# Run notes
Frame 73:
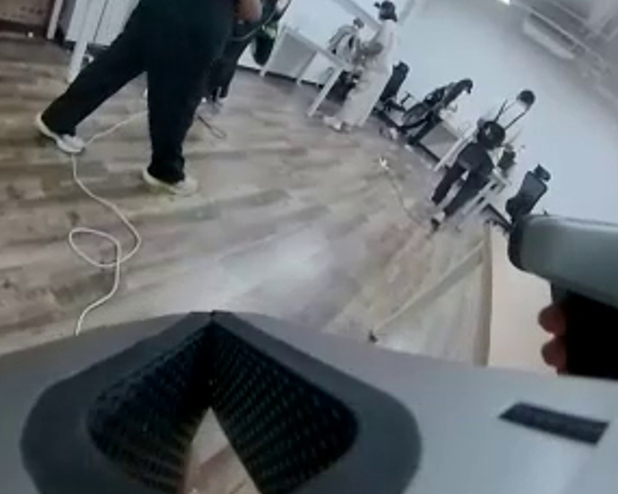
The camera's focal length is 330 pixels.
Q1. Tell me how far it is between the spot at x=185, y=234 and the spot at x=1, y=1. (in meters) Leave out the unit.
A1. 2.13

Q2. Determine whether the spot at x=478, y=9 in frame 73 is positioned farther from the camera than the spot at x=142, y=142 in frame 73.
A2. yes

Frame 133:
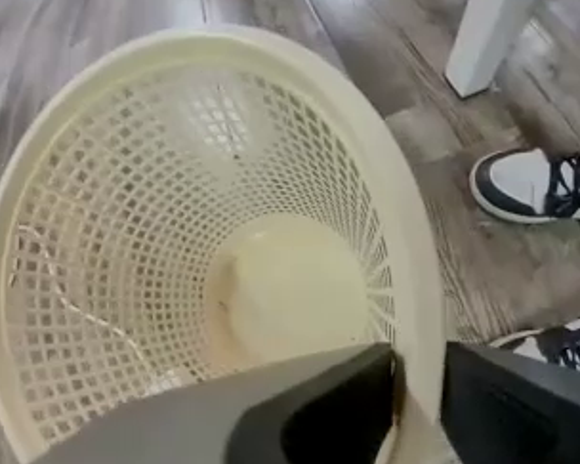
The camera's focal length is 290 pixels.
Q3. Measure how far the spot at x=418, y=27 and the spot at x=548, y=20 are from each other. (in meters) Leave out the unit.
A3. 0.30

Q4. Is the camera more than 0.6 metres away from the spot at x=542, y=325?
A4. no

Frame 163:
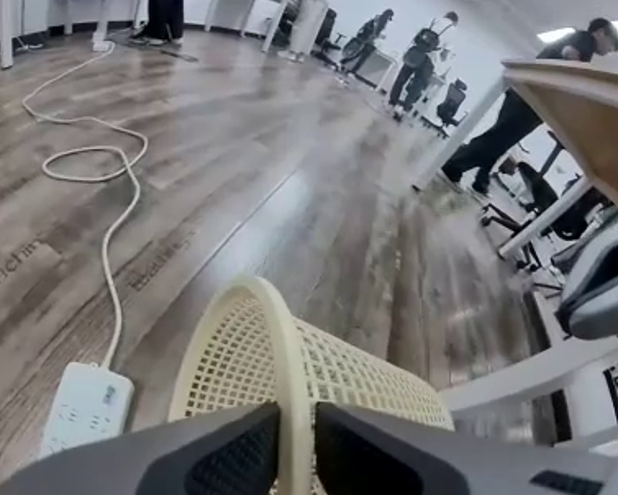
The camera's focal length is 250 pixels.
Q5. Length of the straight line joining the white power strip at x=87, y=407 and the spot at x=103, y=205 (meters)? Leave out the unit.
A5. 0.38

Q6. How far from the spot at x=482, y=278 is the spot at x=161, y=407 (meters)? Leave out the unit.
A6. 1.21

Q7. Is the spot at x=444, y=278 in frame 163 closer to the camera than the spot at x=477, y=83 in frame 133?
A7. no

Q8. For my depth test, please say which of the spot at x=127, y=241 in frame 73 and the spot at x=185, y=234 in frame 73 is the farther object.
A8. spot at x=185, y=234 in frame 73

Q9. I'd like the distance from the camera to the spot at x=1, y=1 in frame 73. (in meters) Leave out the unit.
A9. 1.11

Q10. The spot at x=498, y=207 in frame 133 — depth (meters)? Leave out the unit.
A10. 0.28

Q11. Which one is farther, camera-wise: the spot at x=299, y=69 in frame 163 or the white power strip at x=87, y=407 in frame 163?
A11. spot at x=299, y=69 in frame 163

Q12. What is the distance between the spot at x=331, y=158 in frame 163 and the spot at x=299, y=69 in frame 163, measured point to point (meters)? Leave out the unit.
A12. 2.30

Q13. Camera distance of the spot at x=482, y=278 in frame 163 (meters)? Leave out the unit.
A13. 0.97

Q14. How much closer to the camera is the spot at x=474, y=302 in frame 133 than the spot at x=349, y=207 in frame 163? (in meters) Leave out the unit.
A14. 0.51

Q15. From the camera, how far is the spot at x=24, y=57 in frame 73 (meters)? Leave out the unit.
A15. 1.30

